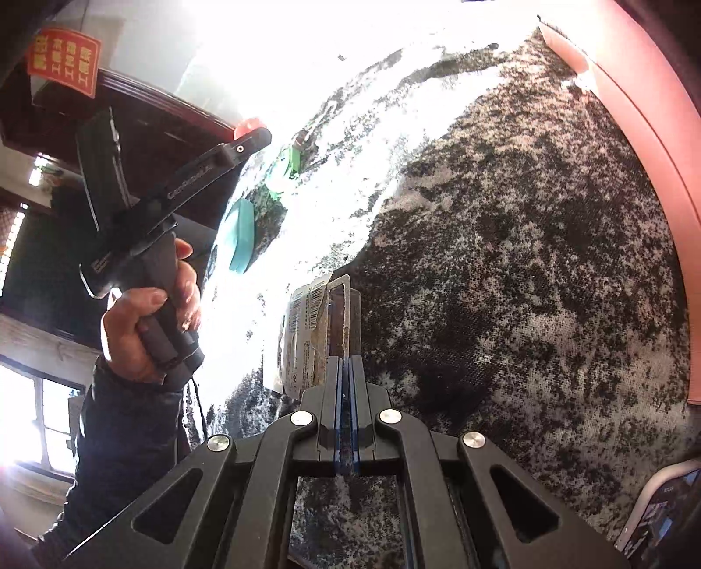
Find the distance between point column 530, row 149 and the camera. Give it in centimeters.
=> Roughly 12.4 cm from the viewpoint.
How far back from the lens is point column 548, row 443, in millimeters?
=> Estimated at 85 mm.
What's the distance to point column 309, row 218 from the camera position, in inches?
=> The camera is 10.6 in from point column 309, row 218.
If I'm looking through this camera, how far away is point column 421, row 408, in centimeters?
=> The camera is 13.8 cm from point column 421, row 408.
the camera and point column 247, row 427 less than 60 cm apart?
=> yes
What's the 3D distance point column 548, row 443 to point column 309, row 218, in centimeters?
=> Best guess: 27.3 cm.
